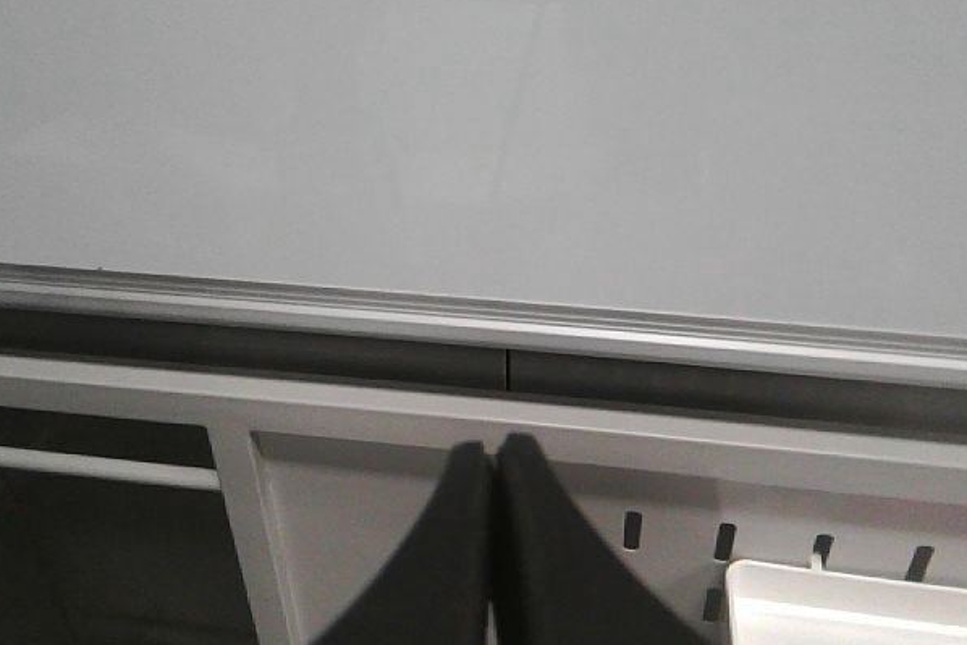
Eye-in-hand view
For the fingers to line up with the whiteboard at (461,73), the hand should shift 1.1 cm left.
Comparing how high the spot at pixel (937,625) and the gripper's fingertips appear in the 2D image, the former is lower.
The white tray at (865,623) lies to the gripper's right.
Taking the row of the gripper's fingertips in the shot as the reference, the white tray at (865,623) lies below it.
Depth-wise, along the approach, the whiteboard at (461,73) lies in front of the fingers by 17.6 cm.
